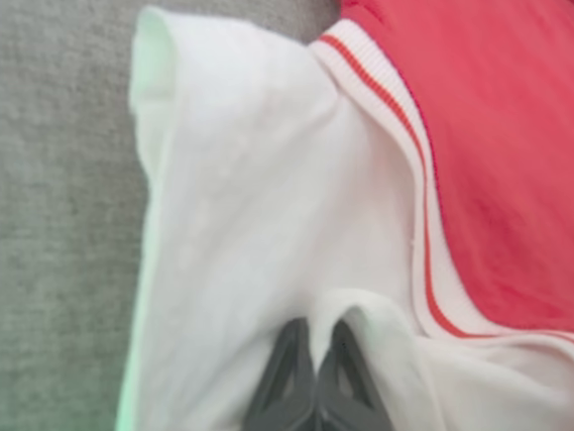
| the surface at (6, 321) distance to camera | 2.5 inches. |
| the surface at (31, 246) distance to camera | 2.7 inches. |
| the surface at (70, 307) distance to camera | 2.7 inches. |
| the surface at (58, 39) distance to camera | 3.3 inches. |
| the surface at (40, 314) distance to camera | 2.6 inches. |
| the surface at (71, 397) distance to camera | 2.5 inches. |
